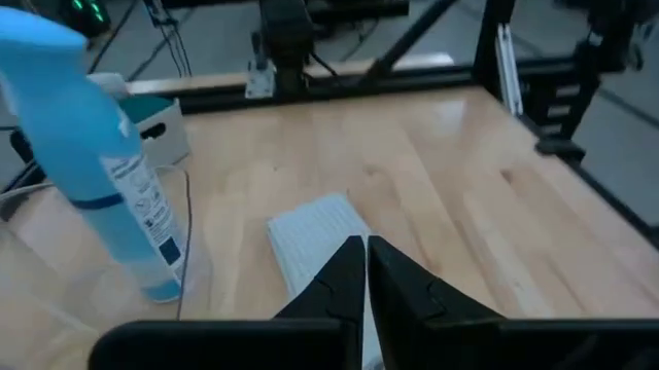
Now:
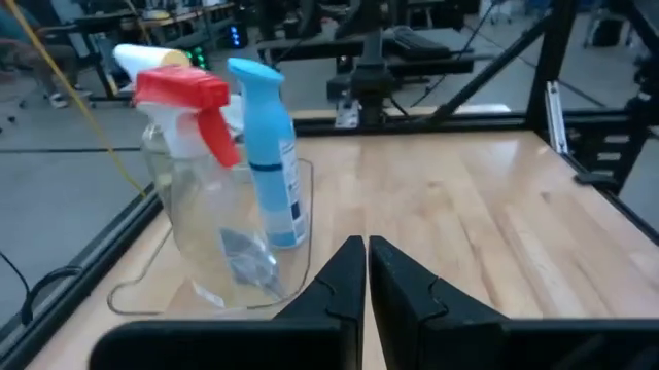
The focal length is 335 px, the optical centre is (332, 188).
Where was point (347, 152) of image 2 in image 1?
[261, 132]
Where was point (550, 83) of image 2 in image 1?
[502, 27]
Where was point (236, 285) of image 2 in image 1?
out of view
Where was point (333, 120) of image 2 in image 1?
[242, 88]
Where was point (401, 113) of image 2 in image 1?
[327, 73]
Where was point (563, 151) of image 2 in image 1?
[518, 111]
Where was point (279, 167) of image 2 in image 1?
[118, 198]
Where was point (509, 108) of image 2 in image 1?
[453, 60]
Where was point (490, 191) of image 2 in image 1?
[442, 174]
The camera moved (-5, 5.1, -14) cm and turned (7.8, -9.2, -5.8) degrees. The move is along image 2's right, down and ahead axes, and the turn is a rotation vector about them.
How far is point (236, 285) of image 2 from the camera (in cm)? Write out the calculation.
In image 1: out of view, so can't triangulate
Depth by eye ≈ 27.7 cm
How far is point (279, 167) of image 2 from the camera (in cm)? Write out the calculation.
In image 1: (118, 198)
Lens distortion: small
With the camera's turn undone = (118, 198) rotated by (-7.8, 9.2, 5.8) degrees = (184, 224)
Shift in x = 184 − 279 = -95 px
Pixels from centre = 184 − 332 = -148 px
Depth = (focal length × move right − pixels from centre × move ahead) / shift = (335 × (-5) − (-148) × (-14)) / (-95) = (-1675 − 2072) / (-95) = -3747 / (-95) = 39.4 cm
